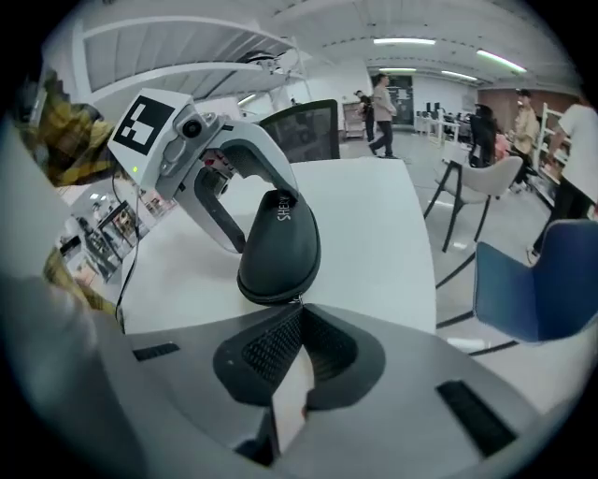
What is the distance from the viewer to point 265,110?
3.853 meters

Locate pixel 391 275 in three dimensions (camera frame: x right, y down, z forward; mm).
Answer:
(84, 39, 120)

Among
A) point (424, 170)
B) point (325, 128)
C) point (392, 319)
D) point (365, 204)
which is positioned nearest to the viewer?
point (392, 319)

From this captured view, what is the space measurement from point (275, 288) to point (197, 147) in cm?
15.2

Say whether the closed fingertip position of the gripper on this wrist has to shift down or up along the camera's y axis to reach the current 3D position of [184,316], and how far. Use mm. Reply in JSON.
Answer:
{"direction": "down", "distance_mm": 50}

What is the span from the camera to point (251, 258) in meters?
0.109

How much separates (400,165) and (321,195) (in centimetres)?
22.4

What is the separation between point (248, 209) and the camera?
0.952 ft

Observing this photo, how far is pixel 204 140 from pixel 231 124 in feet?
0.106

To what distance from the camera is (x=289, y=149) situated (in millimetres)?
713

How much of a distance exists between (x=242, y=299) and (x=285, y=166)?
146 millimetres

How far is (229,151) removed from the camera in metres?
0.127

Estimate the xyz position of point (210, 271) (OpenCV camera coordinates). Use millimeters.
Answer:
(-133, 53, 180)

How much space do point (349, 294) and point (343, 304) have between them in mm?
12

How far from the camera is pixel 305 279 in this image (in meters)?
0.107

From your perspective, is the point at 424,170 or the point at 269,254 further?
the point at 424,170

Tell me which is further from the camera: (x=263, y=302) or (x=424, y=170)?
(x=424, y=170)

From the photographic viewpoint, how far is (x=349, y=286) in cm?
12.5

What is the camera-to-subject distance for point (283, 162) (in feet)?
0.418

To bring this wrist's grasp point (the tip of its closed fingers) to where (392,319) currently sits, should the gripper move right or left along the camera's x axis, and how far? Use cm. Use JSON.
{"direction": "right", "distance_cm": 7.9}

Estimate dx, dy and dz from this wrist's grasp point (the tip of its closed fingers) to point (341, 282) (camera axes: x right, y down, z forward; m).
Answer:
(0.044, -0.008, 0.024)

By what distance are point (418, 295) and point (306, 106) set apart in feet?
2.847

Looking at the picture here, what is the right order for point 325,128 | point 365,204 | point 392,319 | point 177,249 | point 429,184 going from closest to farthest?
point 392,319 → point 365,204 → point 177,249 → point 325,128 → point 429,184

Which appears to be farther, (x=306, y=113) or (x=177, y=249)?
(x=306, y=113)

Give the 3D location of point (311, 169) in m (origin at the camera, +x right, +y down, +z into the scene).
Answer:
(0.024, -0.181, 0.371)

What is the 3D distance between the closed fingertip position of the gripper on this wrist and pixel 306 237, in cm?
5.5

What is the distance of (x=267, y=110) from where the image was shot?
385.0cm
